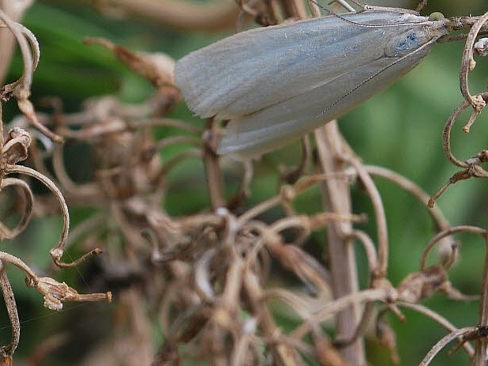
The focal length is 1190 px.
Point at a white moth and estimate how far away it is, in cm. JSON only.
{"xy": [301, 73], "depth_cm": 5.6}
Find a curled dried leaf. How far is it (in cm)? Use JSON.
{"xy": [141, 62], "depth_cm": 6.0}
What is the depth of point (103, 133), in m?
0.062
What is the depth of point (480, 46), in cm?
4.7
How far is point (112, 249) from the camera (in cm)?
6.9
